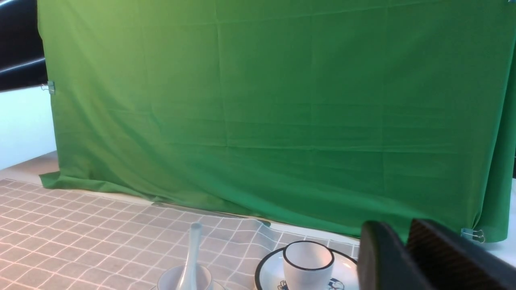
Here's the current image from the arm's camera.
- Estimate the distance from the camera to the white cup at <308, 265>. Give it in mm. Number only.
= 550
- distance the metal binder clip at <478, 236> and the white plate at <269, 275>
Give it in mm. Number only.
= 399
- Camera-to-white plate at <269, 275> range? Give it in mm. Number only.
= 622
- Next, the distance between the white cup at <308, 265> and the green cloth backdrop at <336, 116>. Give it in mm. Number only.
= 299
